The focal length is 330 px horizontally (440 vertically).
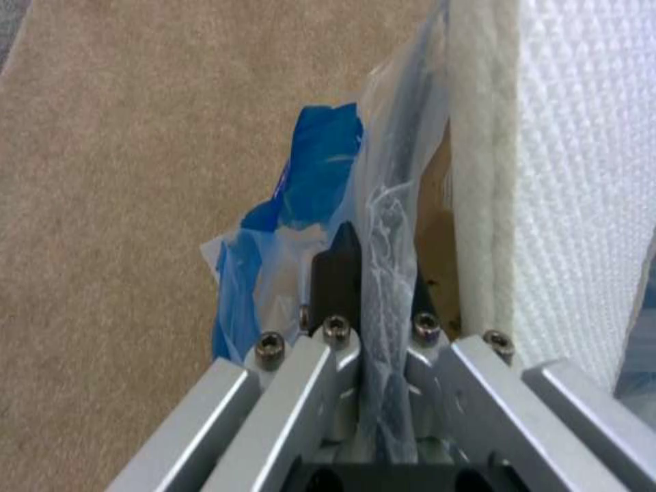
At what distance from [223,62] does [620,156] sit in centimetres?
50.8

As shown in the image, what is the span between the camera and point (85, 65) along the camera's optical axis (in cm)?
44.9

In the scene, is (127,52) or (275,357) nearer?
(275,357)

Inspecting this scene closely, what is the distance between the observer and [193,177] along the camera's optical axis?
16.96 inches

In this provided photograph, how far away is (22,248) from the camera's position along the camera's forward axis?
35.5 centimetres

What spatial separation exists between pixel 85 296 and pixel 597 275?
1.405ft

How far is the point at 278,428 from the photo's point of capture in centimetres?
6.9

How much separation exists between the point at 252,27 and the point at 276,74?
83 mm

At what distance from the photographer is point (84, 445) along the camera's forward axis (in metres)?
0.31

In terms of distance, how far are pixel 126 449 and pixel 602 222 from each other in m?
0.38

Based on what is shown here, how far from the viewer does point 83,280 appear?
35.7cm

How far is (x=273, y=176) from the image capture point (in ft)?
1.52

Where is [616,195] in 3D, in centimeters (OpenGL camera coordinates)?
(10.6, 1.5, -12.1)

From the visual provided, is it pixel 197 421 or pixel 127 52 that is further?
pixel 127 52

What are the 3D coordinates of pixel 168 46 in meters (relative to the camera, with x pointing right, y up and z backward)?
(-0.237, 0.227, -0.493)

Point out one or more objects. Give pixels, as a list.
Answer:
- crinkly blue-printed bag (307, 171)

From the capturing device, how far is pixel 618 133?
0.12 m
